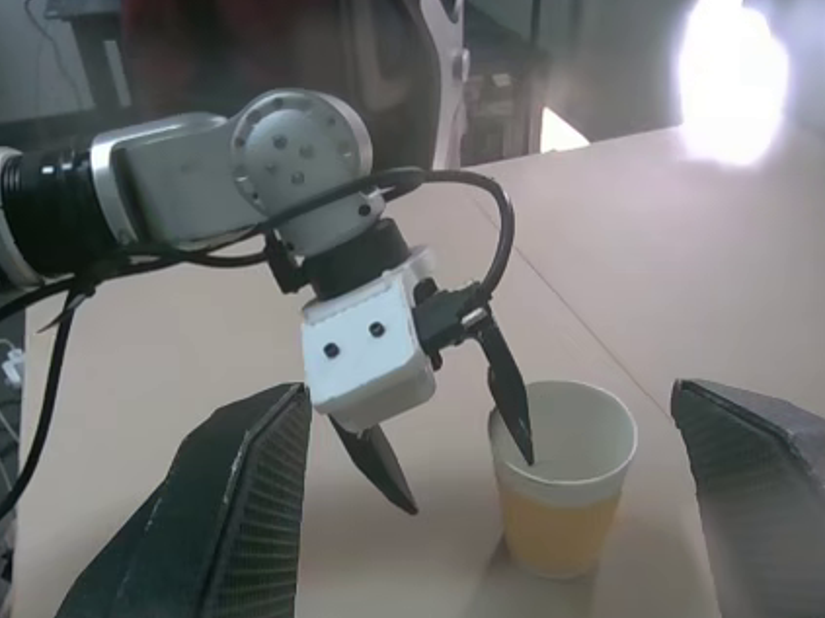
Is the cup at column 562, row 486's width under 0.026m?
no
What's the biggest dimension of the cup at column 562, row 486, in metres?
0.099m
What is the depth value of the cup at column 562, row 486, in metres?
0.343m
